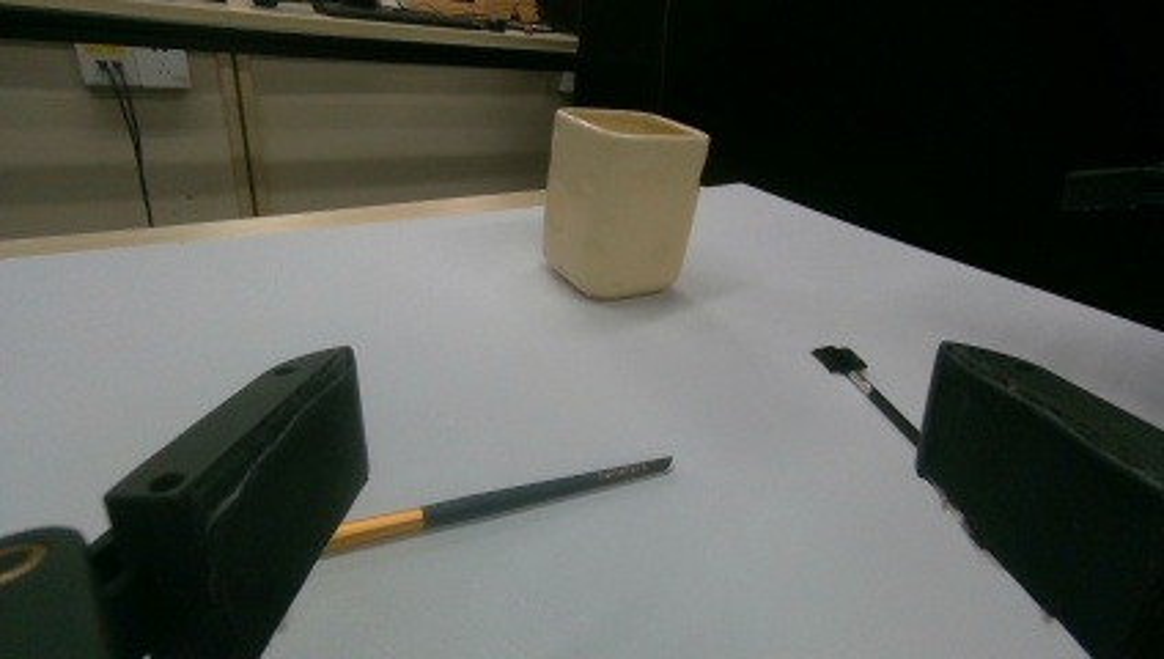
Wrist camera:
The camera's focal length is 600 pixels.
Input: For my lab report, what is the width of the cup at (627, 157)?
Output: 0.096 metres.
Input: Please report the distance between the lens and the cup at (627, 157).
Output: 0.350 metres.
